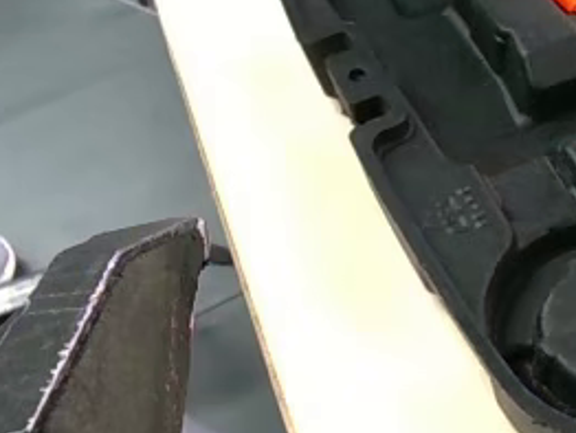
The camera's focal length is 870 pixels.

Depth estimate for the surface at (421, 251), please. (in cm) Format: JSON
{"estimate_cm": 20.3}
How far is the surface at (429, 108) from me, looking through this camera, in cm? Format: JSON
{"estimate_cm": 25.4}
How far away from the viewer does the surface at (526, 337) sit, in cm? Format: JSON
{"estimate_cm": 20.0}
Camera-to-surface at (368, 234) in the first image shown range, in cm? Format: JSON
{"estimate_cm": 24.1}
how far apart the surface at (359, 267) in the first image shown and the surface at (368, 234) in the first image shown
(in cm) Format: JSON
{"estimate_cm": 1.1}
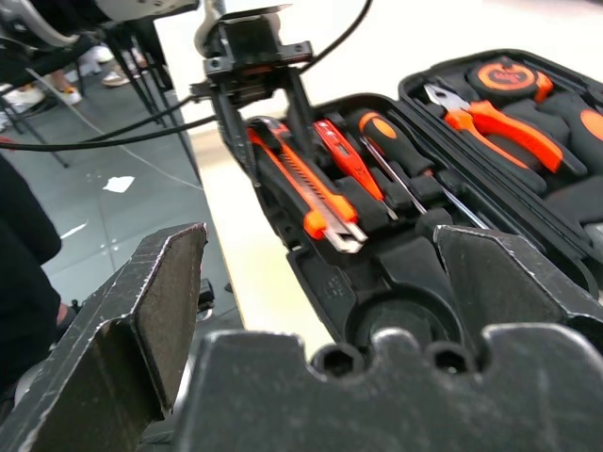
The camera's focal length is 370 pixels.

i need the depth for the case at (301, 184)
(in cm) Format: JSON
{"estimate_cm": 23.0}
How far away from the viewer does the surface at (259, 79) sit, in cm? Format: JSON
{"estimate_cm": 25.3}
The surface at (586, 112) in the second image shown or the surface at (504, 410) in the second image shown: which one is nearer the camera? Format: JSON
{"estimate": "surface at (504, 410) in the second image shown"}
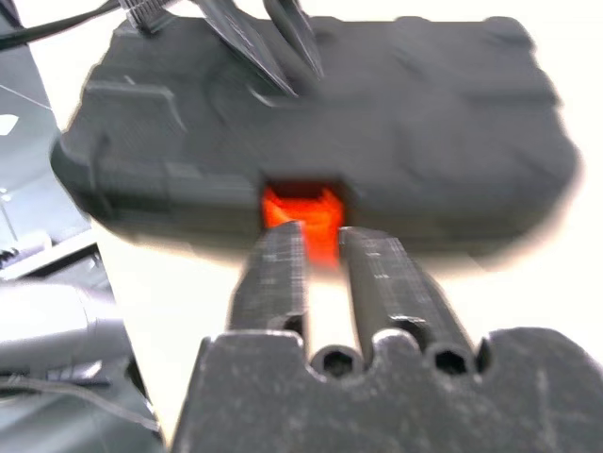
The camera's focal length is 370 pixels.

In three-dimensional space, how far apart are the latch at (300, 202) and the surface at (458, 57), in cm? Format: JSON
{"estimate_cm": 11.0}
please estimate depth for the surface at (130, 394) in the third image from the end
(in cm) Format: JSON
{"estimate_cm": 7.9}
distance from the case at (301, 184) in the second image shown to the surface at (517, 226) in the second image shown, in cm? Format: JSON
{"estimate_cm": 13.4}
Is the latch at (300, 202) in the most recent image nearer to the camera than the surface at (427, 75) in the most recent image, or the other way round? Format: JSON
{"estimate": "latch at (300, 202) in the most recent image"}
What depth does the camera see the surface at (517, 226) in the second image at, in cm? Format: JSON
{"estimate_cm": 22.8}
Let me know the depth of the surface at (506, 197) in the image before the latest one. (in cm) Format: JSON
{"estimate_cm": 23.7}
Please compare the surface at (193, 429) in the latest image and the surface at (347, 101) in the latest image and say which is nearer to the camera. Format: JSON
{"estimate": "surface at (193, 429) in the latest image"}
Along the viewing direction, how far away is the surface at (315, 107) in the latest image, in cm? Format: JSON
{"estimate_cm": 16.7}
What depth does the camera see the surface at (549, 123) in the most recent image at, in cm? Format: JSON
{"estimate_cm": 16.0}
